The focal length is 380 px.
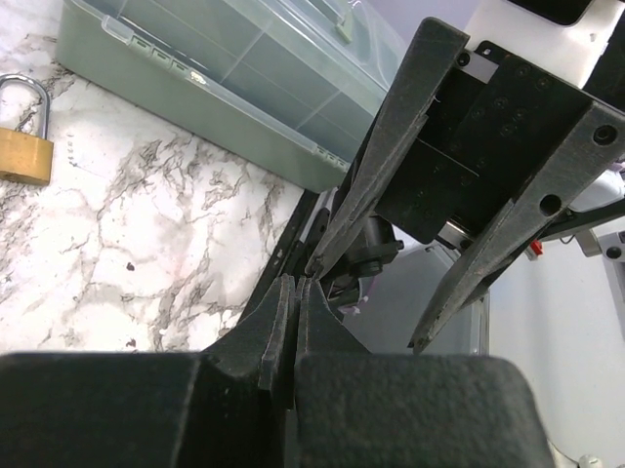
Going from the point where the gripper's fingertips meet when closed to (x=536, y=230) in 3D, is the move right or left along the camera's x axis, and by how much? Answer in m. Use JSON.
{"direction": "right", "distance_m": 0.096}

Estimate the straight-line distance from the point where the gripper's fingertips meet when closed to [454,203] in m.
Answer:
0.10

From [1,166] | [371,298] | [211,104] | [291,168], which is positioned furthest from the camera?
[371,298]

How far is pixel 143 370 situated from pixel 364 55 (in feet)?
1.63

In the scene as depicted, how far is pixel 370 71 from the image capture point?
46.0cm

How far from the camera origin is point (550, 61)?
164mm

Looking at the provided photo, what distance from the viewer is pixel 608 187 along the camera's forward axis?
1.358 ft

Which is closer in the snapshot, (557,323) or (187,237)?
(187,237)

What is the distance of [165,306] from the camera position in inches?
16.38

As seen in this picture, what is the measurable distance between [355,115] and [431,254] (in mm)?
483

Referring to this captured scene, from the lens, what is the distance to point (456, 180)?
19.1 centimetres

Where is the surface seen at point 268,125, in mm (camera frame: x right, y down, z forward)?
(-58, -137, 461)

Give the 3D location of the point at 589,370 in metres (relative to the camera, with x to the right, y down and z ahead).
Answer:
(1.232, 0.597, 1.705)

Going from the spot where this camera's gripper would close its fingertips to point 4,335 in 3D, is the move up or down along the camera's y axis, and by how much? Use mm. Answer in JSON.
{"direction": "down", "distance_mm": 62}

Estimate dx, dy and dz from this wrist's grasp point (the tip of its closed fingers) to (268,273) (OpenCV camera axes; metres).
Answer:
(-0.059, 0.029, 0.381)

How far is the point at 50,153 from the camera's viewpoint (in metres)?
0.37

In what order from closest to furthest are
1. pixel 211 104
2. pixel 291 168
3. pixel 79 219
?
1. pixel 79 219
2. pixel 211 104
3. pixel 291 168

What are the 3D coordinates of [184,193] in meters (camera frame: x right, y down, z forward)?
(-0.165, -0.057, 0.478)

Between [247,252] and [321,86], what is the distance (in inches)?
9.11

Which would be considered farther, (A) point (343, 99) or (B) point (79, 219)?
(A) point (343, 99)

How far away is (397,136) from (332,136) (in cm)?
35.4

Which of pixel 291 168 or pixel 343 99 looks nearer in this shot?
pixel 343 99

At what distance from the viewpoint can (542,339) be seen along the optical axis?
1.91 metres

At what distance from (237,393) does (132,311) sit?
0.39m

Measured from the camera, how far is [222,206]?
0.51 meters

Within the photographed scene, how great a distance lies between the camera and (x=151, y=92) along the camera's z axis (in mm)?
437

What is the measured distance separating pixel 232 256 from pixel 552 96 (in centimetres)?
40.7
